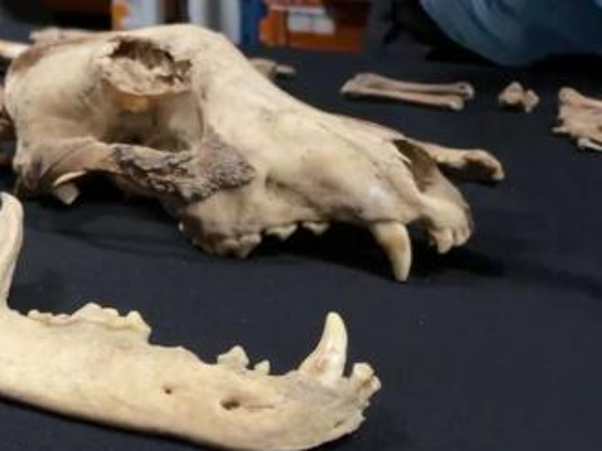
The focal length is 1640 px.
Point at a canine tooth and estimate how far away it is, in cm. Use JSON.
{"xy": [328, 352], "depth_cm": 54.2}
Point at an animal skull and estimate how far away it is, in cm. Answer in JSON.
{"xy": [225, 144], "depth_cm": 64.1}
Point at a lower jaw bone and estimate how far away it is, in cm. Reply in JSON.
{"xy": [109, 354], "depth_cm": 56.4}
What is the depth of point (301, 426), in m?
0.527
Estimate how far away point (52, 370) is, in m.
0.563
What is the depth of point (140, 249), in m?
0.691
